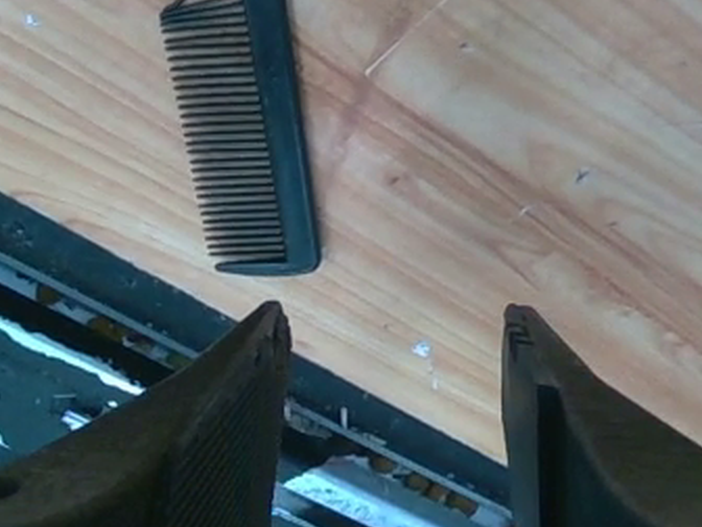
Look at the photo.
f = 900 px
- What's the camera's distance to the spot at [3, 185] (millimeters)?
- 198 mm
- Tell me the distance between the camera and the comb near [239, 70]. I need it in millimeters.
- 178 mm
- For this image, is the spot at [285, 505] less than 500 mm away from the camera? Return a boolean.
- True
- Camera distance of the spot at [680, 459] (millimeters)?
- 82 mm
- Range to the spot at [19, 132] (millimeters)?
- 190 mm
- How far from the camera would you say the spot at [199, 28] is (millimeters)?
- 174 mm
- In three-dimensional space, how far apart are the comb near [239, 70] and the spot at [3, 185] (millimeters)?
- 60 mm
